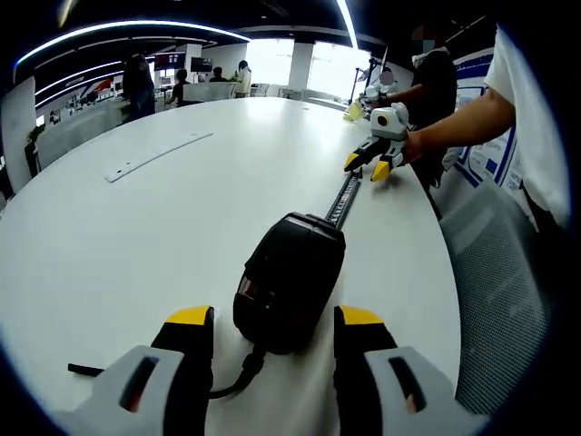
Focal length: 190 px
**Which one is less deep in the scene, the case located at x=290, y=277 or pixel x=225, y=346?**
That's the case located at x=290, y=277.

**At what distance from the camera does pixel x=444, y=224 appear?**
285 mm or so.

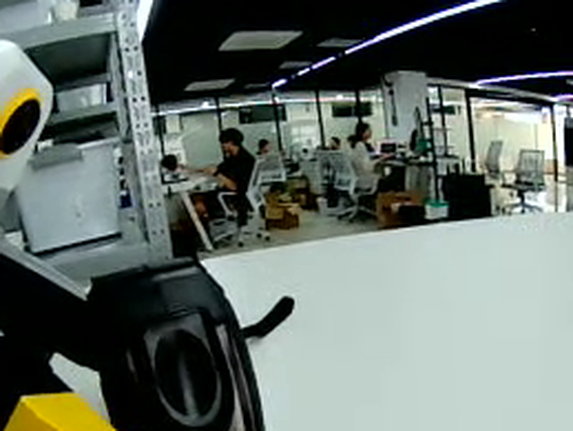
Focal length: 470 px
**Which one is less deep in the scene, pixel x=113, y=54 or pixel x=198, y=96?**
That's pixel x=113, y=54.

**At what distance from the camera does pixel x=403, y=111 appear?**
5655 mm or so.

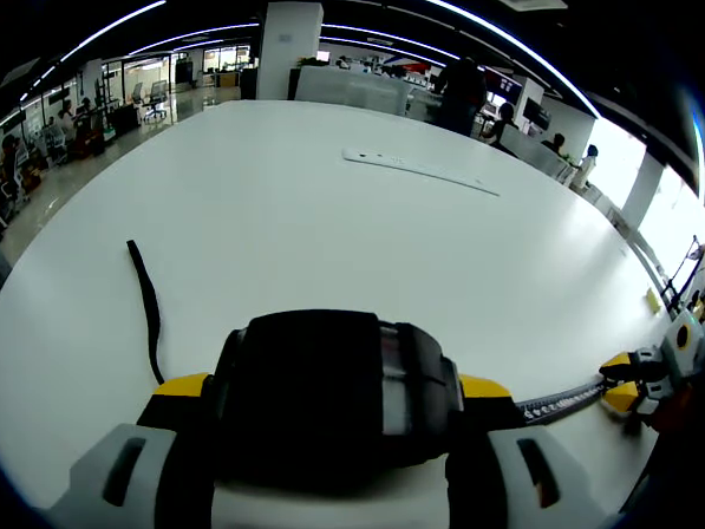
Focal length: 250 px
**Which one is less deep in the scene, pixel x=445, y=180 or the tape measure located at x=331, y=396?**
That's the tape measure located at x=331, y=396.

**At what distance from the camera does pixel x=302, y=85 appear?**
780 mm or so.

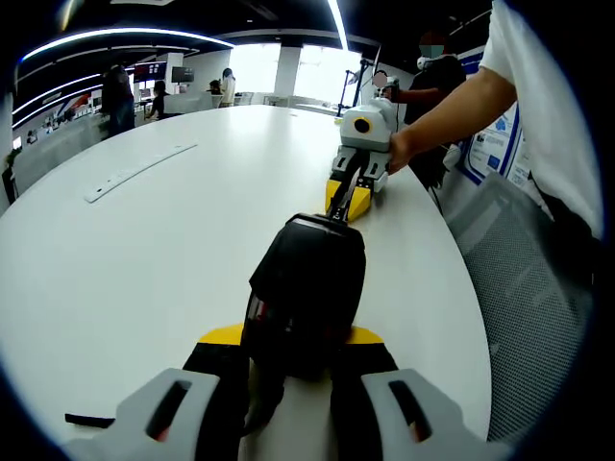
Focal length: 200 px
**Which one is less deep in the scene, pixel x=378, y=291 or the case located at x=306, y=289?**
That's the case located at x=306, y=289.

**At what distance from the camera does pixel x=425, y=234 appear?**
266 mm or so.

